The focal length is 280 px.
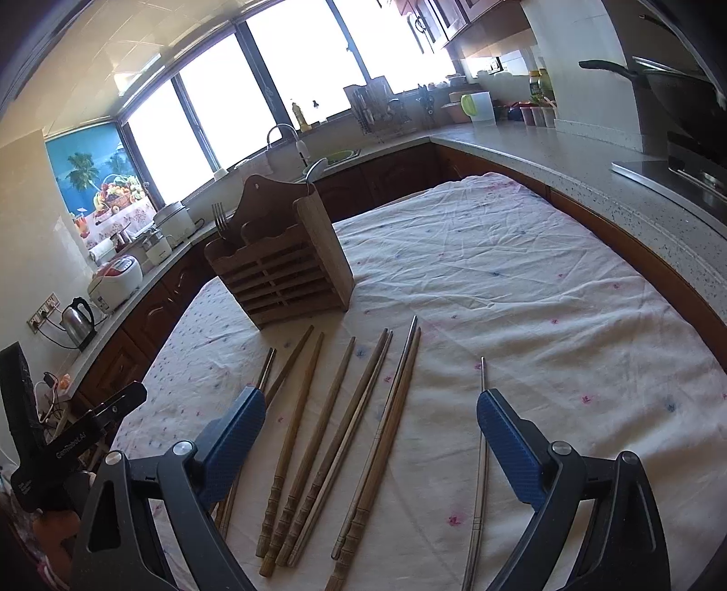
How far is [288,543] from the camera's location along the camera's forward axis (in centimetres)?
13.6

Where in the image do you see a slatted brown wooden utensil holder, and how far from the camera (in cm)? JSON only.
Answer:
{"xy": [284, 268], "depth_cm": 30.2}

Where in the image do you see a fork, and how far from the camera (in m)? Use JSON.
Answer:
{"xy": [221, 223], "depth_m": 0.324}

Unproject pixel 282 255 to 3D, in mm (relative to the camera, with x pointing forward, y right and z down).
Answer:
(290, -94, -61)

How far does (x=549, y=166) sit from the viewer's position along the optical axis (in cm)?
33.8

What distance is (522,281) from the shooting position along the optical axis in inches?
10.03

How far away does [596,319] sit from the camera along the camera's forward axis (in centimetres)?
18.1

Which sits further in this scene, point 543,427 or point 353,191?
point 353,191

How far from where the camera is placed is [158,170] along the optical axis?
166.3cm

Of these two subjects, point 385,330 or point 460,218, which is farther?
point 460,218

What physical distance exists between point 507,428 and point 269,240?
27.6 centimetres

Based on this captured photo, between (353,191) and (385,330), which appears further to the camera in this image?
(353,191)

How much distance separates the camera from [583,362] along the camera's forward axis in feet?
0.533

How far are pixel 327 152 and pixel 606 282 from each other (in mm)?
1749

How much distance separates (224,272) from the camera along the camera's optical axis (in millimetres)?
312

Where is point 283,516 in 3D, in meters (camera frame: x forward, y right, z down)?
(0.154, -0.061, 0.145)

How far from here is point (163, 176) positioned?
5.599 ft

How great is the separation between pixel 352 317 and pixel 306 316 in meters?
0.070

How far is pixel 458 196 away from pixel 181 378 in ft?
1.851
